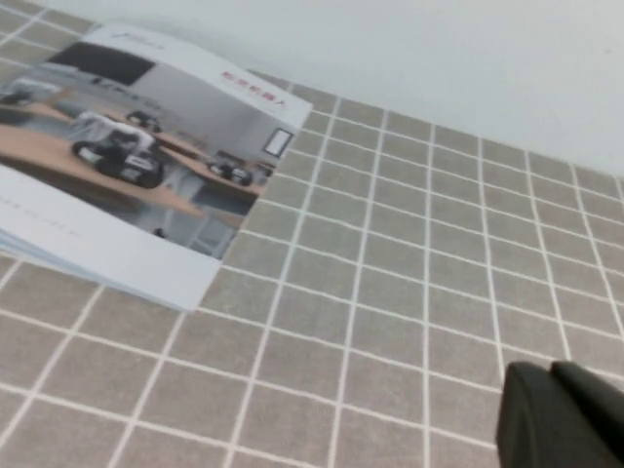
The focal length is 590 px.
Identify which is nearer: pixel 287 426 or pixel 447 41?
pixel 287 426

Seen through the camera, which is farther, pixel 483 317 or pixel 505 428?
pixel 483 317

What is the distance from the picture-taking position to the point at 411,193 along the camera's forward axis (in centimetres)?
48.4

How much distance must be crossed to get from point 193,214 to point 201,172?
1.89 inches

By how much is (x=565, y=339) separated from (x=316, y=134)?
0.835ft

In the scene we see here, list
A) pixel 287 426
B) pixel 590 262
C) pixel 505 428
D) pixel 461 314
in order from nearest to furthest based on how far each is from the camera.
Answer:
pixel 505 428 → pixel 287 426 → pixel 461 314 → pixel 590 262

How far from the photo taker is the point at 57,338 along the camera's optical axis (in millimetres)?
307

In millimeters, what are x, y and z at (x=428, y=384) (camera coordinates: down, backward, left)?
(81, -348, -69)

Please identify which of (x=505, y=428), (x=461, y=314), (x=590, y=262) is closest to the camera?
(x=505, y=428)

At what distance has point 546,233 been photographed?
49.3 cm

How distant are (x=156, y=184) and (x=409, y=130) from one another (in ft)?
0.843

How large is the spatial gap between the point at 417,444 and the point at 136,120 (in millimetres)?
305

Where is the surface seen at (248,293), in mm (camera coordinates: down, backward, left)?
(29, -362, 38)

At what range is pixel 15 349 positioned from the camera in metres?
0.297

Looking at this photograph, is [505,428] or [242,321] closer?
[505,428]

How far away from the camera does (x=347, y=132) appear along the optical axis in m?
0.526

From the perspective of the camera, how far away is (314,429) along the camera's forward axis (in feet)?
1.011

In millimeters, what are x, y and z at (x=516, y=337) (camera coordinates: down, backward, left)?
(61, -396, -137)

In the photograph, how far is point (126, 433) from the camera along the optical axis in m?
0.281

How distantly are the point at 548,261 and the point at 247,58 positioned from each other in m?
0.332

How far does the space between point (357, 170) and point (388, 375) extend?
0.652 feet

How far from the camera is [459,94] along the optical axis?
0.565 meters

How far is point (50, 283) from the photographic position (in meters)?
0.330
